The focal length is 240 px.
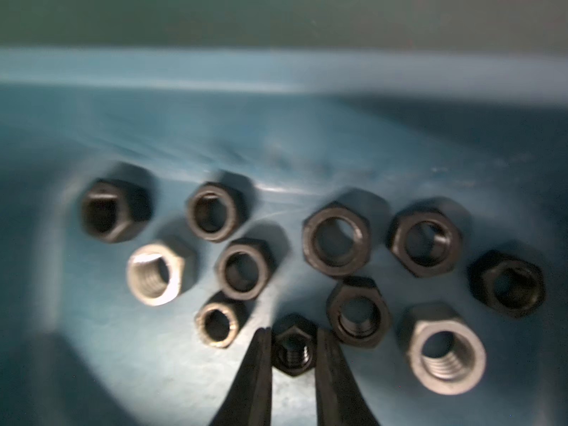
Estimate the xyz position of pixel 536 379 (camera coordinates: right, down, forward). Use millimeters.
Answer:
(93, 57, 87)

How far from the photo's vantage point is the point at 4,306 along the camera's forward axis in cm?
10.7

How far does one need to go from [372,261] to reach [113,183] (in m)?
0.110

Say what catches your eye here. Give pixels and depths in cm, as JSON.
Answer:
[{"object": "small black nut", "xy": [293, 354], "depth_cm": 9.3}]

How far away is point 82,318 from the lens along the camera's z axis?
0.119m

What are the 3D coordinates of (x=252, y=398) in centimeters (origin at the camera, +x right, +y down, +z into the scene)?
(-0.8, 4.4, 6.2)

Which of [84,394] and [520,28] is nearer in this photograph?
[520,28]

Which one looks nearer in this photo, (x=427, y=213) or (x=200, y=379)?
(x=427, y=213)

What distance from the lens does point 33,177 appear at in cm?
10.0

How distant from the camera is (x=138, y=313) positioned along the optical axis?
0.116 m

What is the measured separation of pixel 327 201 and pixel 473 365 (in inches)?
2.78

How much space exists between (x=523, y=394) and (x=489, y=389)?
0.011m

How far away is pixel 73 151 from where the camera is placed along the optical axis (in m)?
0.095

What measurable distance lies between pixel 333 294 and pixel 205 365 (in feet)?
0.224

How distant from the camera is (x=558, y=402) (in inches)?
3.41

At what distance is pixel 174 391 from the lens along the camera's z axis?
114 mm

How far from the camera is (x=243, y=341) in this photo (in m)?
0.107
